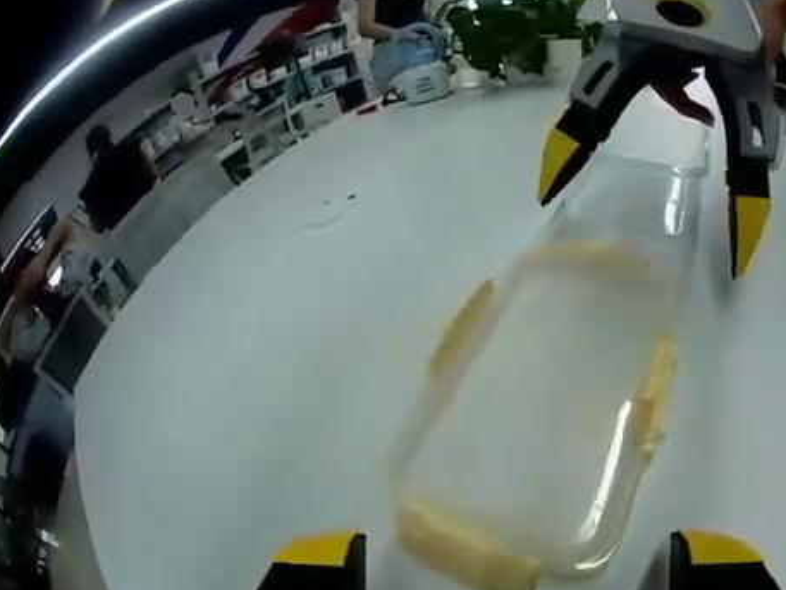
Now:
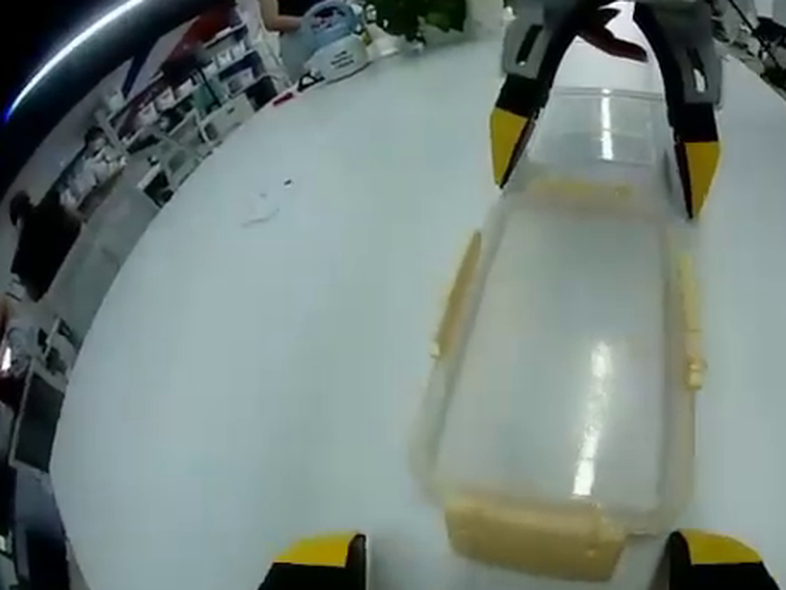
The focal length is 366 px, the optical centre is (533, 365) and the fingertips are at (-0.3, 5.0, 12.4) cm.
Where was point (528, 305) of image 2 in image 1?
[526, 355]
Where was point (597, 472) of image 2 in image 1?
[546, 512]
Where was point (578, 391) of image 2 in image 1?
[550, 441]
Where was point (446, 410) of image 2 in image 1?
[424, 434]
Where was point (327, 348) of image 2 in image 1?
[345, 357]
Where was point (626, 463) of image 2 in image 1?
[574, 510]
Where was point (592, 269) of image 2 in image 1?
[593, 332]
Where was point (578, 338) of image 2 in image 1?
[564, 394]
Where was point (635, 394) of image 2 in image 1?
[598, 452]
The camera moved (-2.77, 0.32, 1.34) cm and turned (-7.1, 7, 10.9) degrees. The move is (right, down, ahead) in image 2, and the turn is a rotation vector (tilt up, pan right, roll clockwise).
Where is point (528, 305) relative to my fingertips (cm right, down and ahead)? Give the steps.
Match in image 1: (526, 355)
Lens distortion: small
Without the rotation = (526, 355) rotated by (7.1, -7, -10.9) degrees = (475, 315)
Parallax in x = 475 − 528 = -53 px
Pixels from centre = 475 − 533 = -58 px
Depth = (focal length × move right − pixels from centre × move ahead) ÷ parallax = (366 × (-2.77) − (-58) × 1.34) ÷ (-53) = (-1013.82 − (-77.72)) ÷ (-53) = -936.1 ÷ (-53) = 17.7 cm
Right of the camera = (x − centre x) × depth ÷ focal length = (528 − 533) × 17.7 ÷ 366 = -0.2 cm
Down from the camera = (y − centre y) × depth ÷ focal length = (305 − 365) × 17.7 ÷ 366 = -2.9 cm
From the fingertips = (right, down, depth) − fingertips = (-0.2, -2.9, 17.7) − (-0.3, 5.0, 12.4) = (0.1, -7.9, 5.3) cm
Between the fingers? no
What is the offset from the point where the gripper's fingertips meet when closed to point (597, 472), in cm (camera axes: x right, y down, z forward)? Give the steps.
Match in image 1: (546, 512)
Lens distortion: small
Without the rotation = (546, 512) rotated by (7.1, -7, -10.9) degrees = (524, 461)
Parallax in x = 524 − 597 = -73 px
Pixels from centre = 524 − 533 = -9 px
Depth = (focal length × move right − pixels from centre × move ahead) ÷ parallax = (366 × (-2.77) − (-9) × 1.34) ÷ (-73) = (-1013.82 − (-12.06)) ÷ (-73) = -1001.76 ÷ (-73) = 13.7 cm
Right of the camera ≈ 2.5 cm
Down from the camera ≈ 4.2 cm
From the fingertips = (right, down, depth) − fingertips = (2.5, 4.2, 13.7) − (-0.3, 5.0, 12.4) = (2.8, -0.8, 1.3) cm
Between the fingers? maybe
